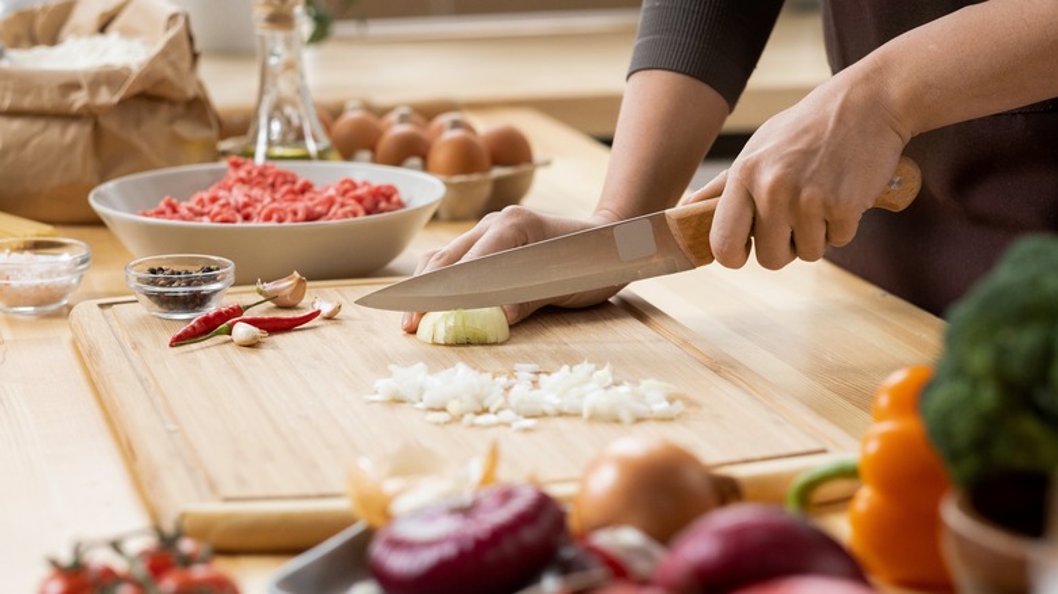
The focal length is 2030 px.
length of the white ceramic bowl seen at [270, 238]: 0.2 m
the chef's knife seen at [589, 259] size along longest axis: 0.3 m
the red chili pepper seen at [258, 324] longest visible dimension: 0.1 m
